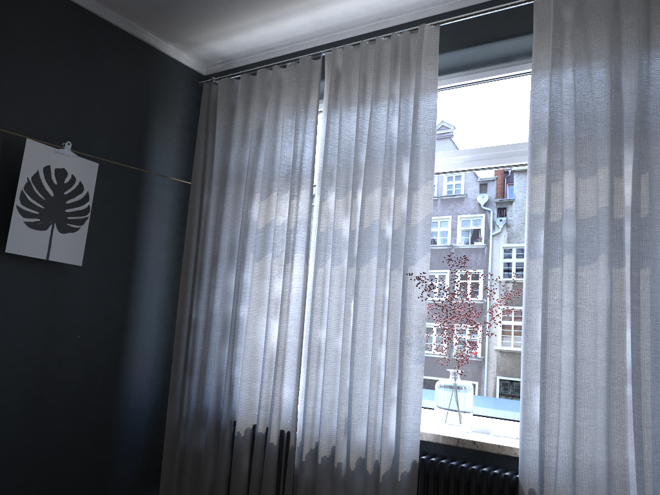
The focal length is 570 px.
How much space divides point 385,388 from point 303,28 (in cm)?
210

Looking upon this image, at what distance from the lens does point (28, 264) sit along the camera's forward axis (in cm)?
290

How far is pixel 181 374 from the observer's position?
3382mm

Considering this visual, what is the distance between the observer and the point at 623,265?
2.14 metres

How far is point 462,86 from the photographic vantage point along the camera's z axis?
309 centimetres

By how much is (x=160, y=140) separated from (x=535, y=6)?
229 centimetres

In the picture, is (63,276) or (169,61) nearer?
(63,276)

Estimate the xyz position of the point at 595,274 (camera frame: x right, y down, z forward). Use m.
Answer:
(1.02, 0.07, 2.20)

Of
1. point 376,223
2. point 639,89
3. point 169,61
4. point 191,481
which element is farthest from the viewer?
point 169,61

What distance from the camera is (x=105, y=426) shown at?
3.25 m

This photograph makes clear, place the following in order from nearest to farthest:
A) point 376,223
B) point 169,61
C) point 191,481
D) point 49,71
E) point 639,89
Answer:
point 639,89 < point 376,223 < point 49,71 < point 191,481 < point 169,61

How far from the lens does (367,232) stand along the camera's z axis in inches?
110

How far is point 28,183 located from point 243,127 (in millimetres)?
1206

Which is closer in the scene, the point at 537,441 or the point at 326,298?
the point at 537,441

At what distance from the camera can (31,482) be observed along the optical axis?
2.90 m

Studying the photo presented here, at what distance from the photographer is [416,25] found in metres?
3.05

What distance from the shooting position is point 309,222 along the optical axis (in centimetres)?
300

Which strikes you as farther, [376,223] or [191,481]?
[191,481]

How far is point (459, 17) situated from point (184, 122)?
6.30ft

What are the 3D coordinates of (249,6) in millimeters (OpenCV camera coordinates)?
(-441, -1374, 3143)

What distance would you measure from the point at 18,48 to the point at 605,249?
9.52 feet

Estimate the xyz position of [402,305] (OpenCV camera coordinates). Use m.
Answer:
(0.33, 0.22, 2.61)

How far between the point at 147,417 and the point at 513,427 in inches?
84.7
